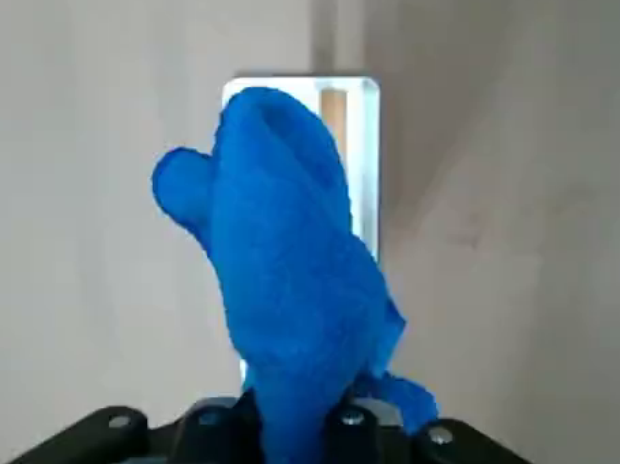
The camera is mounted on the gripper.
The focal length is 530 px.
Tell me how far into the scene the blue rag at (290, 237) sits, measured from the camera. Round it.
0.11 m
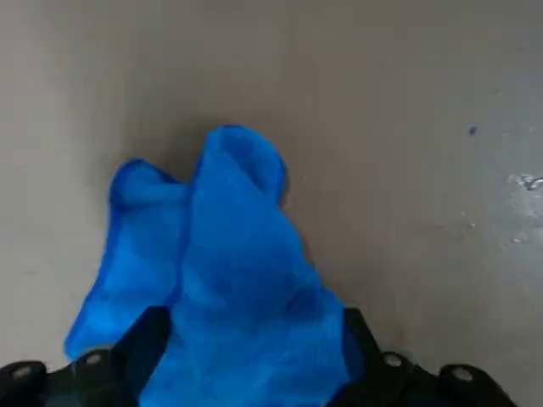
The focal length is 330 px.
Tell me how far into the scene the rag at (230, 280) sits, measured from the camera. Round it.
0.14 m
